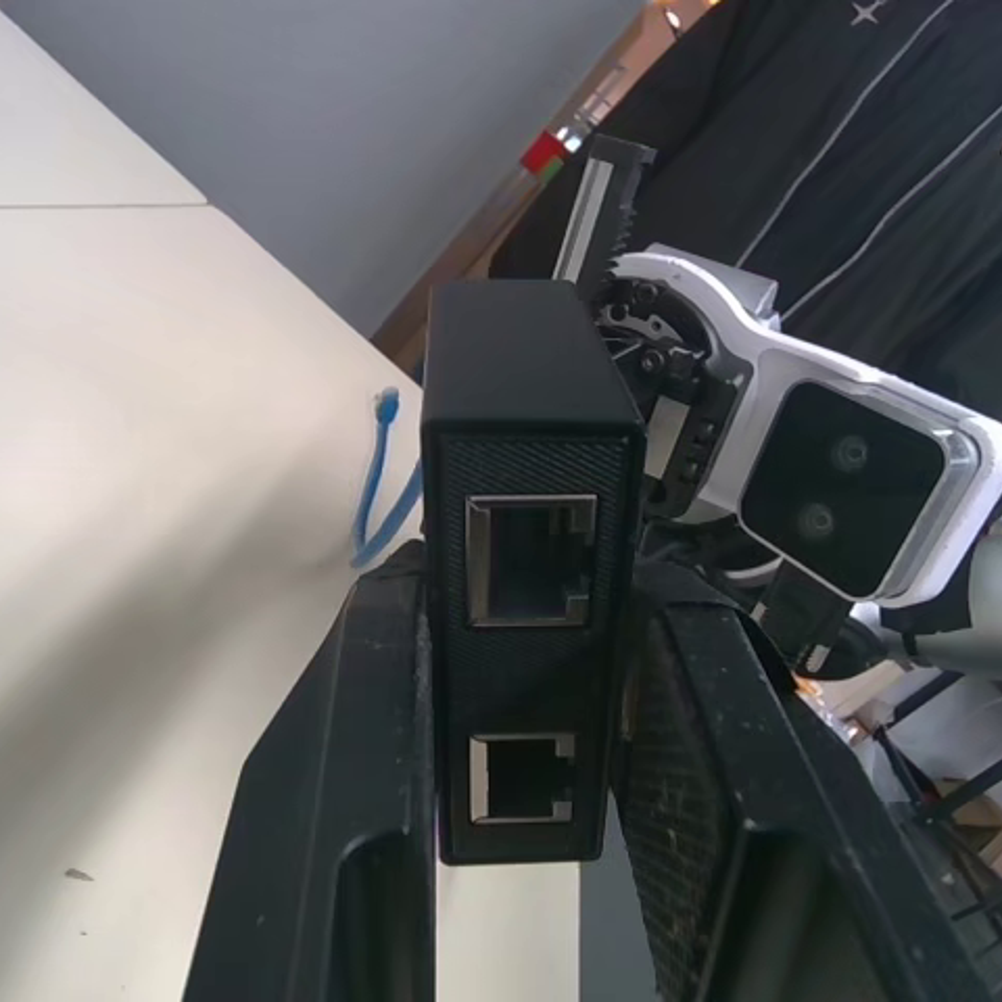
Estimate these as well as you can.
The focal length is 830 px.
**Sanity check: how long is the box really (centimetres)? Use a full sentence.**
The longest measurement of the box is around 7 centimeters.

